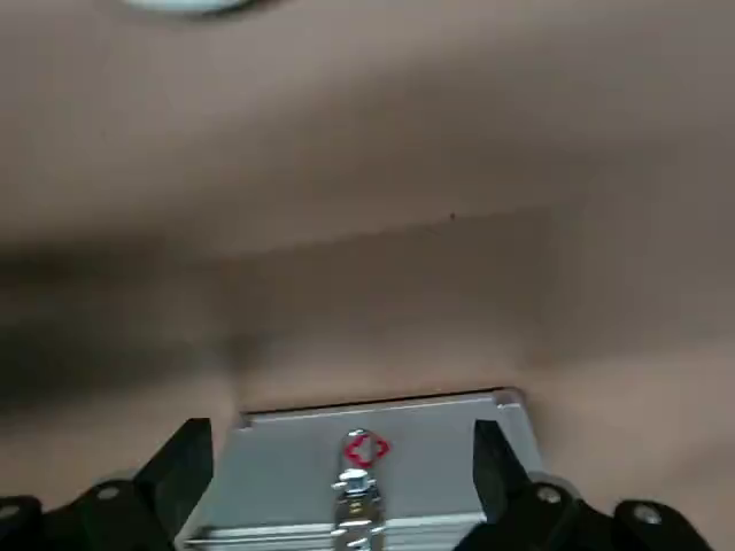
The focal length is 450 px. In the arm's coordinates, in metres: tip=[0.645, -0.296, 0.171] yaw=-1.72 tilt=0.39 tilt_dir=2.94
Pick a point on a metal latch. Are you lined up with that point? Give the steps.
Metal latch: pixel (358, 502)
Where the gripper would land: (366, 232)
Offset right in the picture: about -0.002 m
Offset up in the picture: about -0.145 m
Picture right, in the arm's axes = (cos(yaw), sin(yaw)) = (cos(-1.72), sin(-1.72)) = (-0.149, -0.989)
Picture up, in the arm's axes = (-sin(yaw), cos(yaw)) = (0.989, -0.149)
Move = offset right * picture right + offset up * picture up = -0.002 * (-0.149, -0.989) + (-0.145) * (0.989, -0.149) = (-0.143, 0.024) m
New position = tip + move = (0.645, -0.296) + (-0.143, 0.024) = (0.502, -0.272) m
Distance to move = sqrt((-0.143)^2 + 0.024^2) = 0.145 m
Lined up (within 0.02 m)? 0.145 >= 0.02, so no
